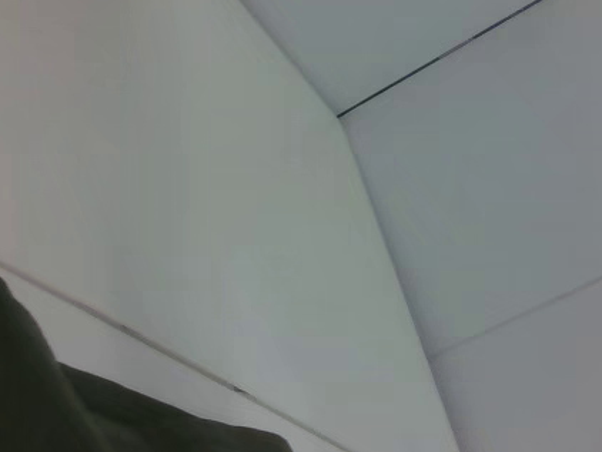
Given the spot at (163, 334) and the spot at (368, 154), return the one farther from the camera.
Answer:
The spot at (368, 154).
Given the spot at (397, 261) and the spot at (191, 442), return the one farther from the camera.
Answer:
The spot at (397, 261).
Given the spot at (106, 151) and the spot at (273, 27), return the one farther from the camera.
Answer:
The spot at (273, 27).
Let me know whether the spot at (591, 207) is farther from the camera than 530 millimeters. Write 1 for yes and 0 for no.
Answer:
1
